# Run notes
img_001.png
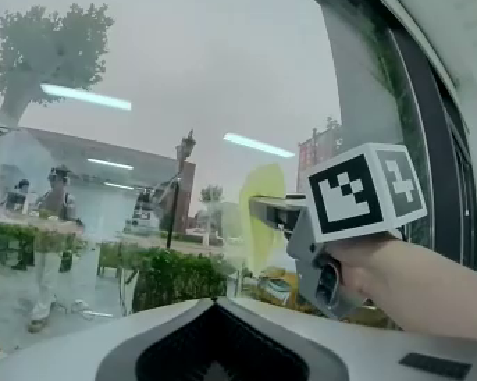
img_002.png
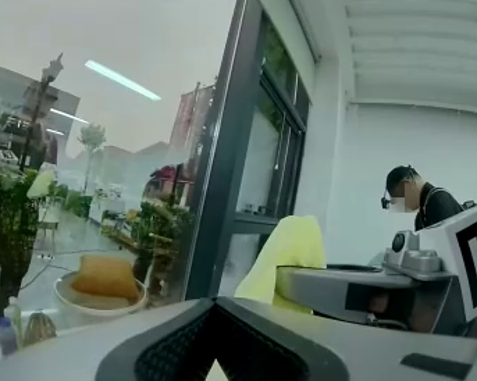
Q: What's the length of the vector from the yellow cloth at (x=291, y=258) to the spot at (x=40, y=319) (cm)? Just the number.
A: 73.8
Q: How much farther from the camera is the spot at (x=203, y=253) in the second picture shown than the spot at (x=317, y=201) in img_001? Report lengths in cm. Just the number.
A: 64.6
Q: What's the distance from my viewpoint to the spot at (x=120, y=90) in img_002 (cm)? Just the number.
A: 58.1
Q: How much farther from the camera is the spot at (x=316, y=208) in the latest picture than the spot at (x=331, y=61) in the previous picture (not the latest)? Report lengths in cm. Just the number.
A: 71.0
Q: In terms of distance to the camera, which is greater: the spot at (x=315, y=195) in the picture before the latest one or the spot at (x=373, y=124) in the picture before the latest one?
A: spot at (x=373, y=124) in the picture before the latest one
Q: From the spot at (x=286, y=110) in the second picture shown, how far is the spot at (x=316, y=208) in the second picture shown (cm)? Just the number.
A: 73.7
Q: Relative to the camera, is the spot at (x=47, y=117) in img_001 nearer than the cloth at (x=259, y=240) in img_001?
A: no
